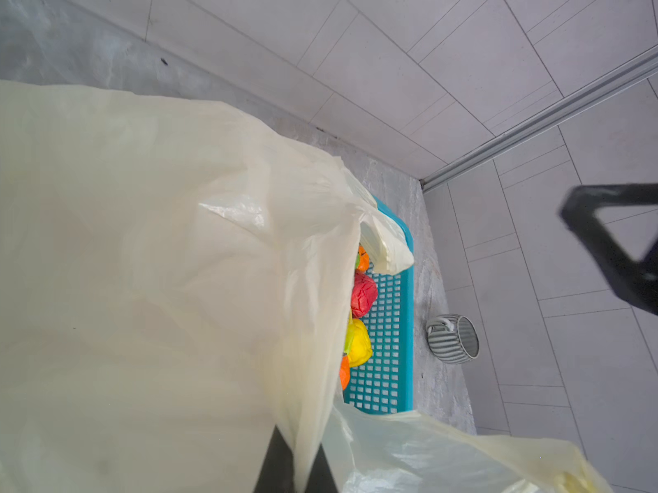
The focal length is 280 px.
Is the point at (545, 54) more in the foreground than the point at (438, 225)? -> Yes
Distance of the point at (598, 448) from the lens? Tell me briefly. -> Depth: 60.9 cm.
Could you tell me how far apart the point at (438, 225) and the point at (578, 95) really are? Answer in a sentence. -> I get 39.6 cm.
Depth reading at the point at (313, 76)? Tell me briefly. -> Around 54.4 cm.
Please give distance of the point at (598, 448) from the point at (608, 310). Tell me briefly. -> About 25.6 cm apart.
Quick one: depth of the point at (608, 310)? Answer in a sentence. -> It's about 64.1 cm away.
